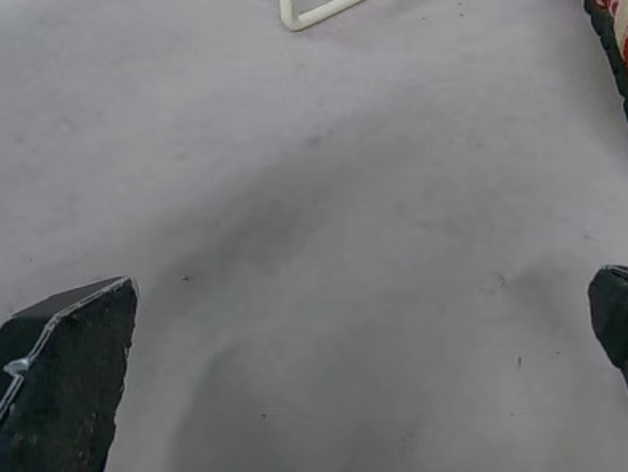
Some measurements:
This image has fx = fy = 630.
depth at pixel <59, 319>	0.08 meters.
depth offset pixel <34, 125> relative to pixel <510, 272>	0.04 meters.
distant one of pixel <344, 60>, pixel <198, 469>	Pixel <344, 60>.
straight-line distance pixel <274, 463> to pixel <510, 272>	0.06 meters.
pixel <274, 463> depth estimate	0.10 meters.
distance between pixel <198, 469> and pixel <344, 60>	0.12 meters.
